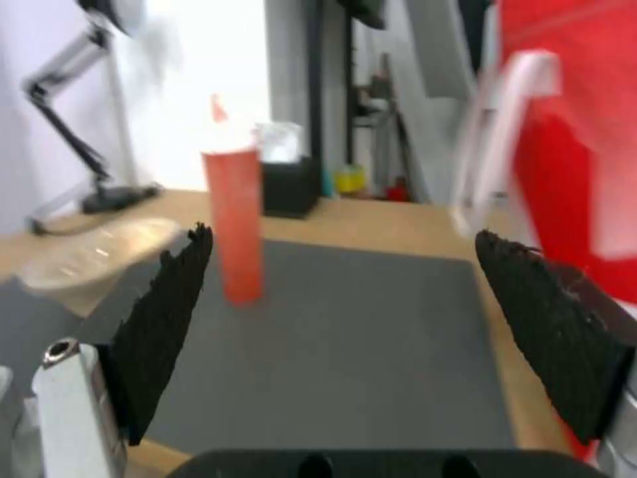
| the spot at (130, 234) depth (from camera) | 55.3 cm. |
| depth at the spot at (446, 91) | 178.8 cm. |
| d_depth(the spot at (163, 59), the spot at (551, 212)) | 72.7 cm. |
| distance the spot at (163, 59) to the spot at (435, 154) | 233.1 cm. |
